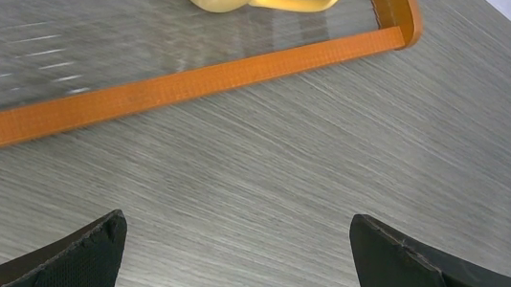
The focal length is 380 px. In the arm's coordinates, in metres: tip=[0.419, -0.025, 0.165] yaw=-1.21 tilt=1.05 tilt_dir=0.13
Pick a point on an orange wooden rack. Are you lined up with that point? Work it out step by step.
Orange wooden rack: at (182, 87)
Going straight down, the gripper lands at: (170, 221)
Gap right in the image: about 0.001 m
Gap up in the image: about 0.096 m
Image right, in the arm's axes = (cos(yaw), sin(yaw)) = (cos(-1.21), sin(-1.21)) = (0.353, -0.936)
Image up, in the arm's axes = (-sin(yaw), cos(yaw)) = (0.936, 0.353)
Move = gap right * image right + gap up * image up = 0.001 * (0.353, -0.936) + 0.096 * (0.936, 0.353) = (0.090, 0.033) m
New position = tip + move = (0.419, -0.025) + (0.090, 0.033) = (0.509, 0.008) m
Distance to move = sqrt(0.090^2 + 0.033^2) = 0.096 m
Lined up (within 0.02 m)? 0.096 >= 0.02, so no
